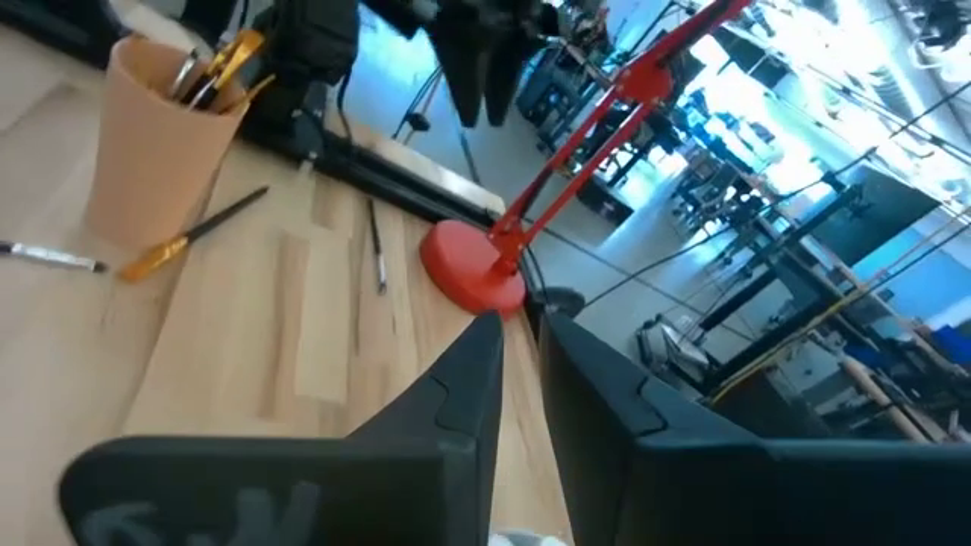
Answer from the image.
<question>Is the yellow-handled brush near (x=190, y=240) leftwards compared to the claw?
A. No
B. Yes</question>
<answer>B.</answer>
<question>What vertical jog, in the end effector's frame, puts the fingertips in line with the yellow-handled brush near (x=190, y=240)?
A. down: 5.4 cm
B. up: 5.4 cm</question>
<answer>A.</answer>
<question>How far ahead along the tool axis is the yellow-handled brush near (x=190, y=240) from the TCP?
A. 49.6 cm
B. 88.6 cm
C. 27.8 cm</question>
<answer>C.</answer>
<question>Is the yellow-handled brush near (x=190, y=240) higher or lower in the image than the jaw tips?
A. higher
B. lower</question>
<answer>A.</answer>
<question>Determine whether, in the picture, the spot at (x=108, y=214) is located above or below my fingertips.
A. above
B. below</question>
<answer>A.</answer>
